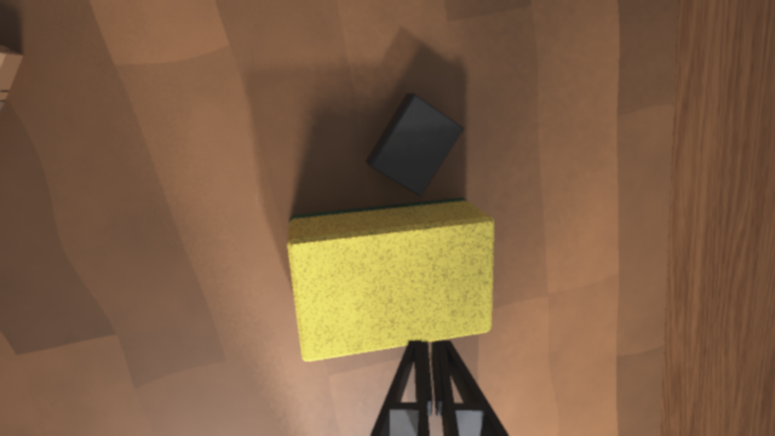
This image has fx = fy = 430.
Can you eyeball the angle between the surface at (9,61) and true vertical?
Approximately 0°

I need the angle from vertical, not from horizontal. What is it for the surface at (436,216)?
Approximately 0°

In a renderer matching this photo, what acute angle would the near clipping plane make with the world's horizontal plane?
Approximately 20°

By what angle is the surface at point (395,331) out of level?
Approximately 0°

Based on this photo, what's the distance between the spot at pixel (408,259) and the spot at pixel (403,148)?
Approximately 0.054 metres

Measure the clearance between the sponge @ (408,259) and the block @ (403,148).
Approximately 0.007 metres

